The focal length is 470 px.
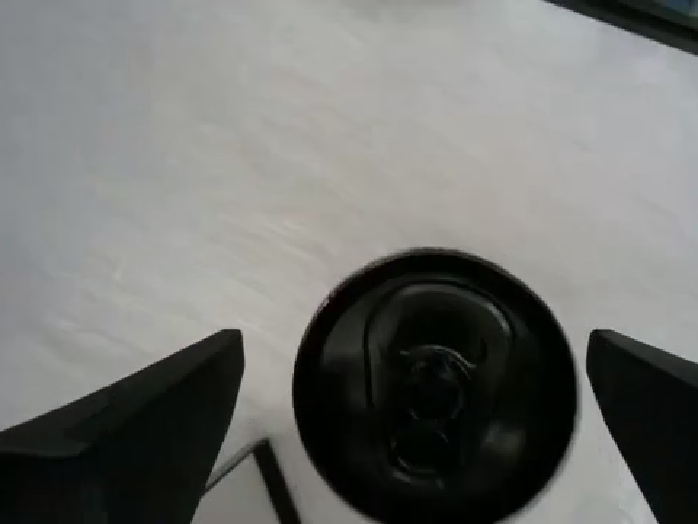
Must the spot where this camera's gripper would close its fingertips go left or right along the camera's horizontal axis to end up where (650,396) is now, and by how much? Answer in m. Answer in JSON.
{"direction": "right", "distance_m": 0.040}

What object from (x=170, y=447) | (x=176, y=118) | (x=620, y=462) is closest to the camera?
(x=170, y=447)

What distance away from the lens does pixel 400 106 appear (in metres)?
0.261

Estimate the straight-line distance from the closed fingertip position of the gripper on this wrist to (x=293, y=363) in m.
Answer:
0.158

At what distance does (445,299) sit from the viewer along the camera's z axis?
92mm

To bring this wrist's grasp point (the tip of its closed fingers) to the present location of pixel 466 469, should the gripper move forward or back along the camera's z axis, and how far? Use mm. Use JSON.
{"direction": "back", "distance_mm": 20}

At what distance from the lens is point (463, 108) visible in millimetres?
257

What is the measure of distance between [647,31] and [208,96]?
0.810 ft

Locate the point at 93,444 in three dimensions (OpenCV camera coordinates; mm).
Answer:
(-32, 23, 60)

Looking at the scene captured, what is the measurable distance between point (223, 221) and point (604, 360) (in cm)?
21.7

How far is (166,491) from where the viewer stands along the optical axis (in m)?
0.076

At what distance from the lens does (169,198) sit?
10.83 inches

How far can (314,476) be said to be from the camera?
247mm

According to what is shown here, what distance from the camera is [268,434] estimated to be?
0.255 m

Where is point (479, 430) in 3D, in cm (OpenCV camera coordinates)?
(2.5, 3.2, 8.9)

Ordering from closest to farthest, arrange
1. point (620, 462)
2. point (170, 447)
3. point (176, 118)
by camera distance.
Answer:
point (170, 447) → point (620, 462) → point (176, 118)

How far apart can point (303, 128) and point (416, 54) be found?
76 mm

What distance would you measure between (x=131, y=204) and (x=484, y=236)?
0.202 metres

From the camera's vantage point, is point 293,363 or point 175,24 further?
point 175,24

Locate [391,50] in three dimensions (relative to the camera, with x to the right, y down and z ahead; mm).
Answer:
(24, -119, 265)

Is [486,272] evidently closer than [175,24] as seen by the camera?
Yes

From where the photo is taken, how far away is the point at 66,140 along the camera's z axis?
0.288m

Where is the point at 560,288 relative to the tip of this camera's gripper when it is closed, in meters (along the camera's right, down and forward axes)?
(0.097, -0.006, 0.133)

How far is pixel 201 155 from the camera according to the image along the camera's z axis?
27.5cm

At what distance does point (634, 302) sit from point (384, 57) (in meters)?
0.189

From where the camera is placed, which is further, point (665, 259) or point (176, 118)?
point (176, 118)

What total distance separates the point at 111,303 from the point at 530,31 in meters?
0.281
